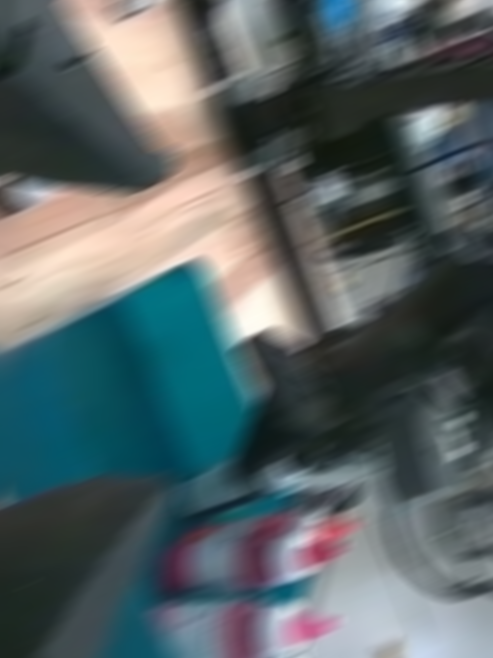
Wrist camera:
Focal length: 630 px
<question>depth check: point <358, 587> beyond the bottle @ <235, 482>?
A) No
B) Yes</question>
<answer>B) Yes</answer>
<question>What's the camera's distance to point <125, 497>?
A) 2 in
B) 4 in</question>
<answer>B) 4 in</answer>
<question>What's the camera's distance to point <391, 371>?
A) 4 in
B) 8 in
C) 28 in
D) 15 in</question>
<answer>D) 15 in</answer>
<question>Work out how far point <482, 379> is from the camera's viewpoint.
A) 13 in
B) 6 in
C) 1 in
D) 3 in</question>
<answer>A) 13 in</answer>
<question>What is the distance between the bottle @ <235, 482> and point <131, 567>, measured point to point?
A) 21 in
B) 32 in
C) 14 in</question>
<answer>C) 14 in</answer>
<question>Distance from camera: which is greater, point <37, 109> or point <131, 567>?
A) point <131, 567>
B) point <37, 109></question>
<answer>A) point <131, 567></answer>
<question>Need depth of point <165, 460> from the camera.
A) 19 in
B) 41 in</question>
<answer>A) 19 in</answer>
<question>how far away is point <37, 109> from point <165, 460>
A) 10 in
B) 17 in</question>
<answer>B) 17 in</answer>
